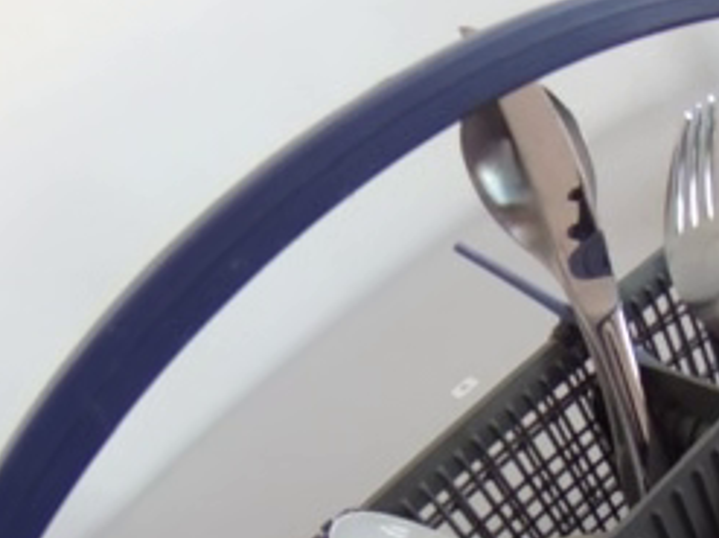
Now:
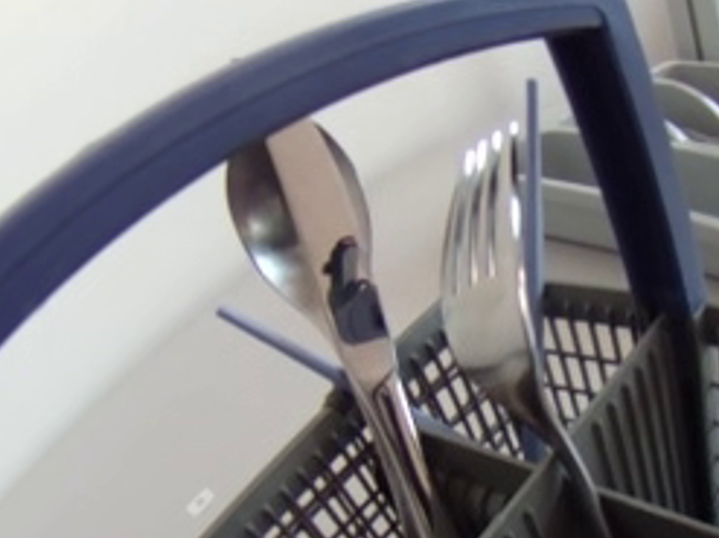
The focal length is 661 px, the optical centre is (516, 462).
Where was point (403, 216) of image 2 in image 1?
[624, 169]
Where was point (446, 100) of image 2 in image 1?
[658, 69]
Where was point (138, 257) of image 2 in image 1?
[380, 193]
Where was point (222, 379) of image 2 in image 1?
[471, 296]
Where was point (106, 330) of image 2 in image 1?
[348, 257]
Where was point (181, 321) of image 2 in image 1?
[420, 254]
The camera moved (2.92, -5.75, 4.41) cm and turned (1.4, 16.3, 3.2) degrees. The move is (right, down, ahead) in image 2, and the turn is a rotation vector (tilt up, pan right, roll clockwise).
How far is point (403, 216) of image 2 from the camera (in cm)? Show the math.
In image 1: (624, 169)
Lens distortion: too large to triangulate
Estimated depth ≈ 58.3 cm
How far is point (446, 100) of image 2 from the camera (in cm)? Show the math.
In image 1: (658, 69)
Lens distortion: too large to triangulate
Estimated depth ≈ 73.4 cm
